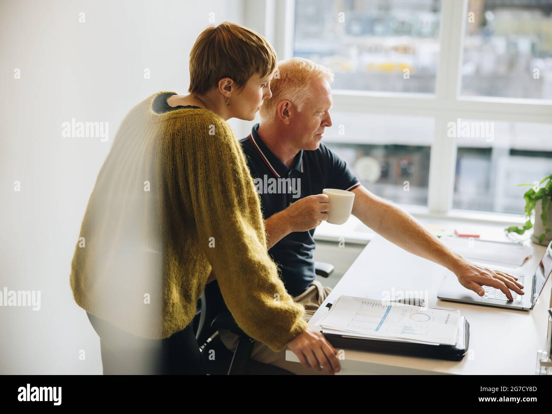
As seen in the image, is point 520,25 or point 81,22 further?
point 520,25

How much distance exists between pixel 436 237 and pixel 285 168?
533 mm

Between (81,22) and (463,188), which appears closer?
(81,22)

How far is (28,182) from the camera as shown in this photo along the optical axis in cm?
149

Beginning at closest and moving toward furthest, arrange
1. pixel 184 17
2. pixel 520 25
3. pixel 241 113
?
1. pixel 241 113
2. pixel 184 17
3. pixel 520 25

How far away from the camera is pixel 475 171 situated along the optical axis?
283cm

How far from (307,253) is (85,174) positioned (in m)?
0.77

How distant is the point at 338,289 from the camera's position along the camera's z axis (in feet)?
5.12

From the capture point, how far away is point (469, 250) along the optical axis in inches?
76.9

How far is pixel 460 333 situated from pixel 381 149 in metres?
1.80

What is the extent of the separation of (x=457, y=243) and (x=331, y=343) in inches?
41.1

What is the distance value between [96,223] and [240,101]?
16.4 inches

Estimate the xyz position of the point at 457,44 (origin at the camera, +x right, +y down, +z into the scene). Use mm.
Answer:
(864, -774, 2617)

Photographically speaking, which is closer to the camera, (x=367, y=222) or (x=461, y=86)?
(x=367, y=222)

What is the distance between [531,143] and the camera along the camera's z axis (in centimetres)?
269

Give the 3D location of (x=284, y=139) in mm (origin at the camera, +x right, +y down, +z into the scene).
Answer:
(29, -221, 1810)

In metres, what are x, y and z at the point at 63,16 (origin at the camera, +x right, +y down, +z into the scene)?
(-0.60, -0.54, 1.56)

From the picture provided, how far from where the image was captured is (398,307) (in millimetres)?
1354

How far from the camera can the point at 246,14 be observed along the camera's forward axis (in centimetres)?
278

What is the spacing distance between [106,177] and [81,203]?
56 cm

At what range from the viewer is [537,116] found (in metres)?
2.58

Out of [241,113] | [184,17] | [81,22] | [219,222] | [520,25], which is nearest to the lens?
[219,222]

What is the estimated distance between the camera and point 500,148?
109 inches
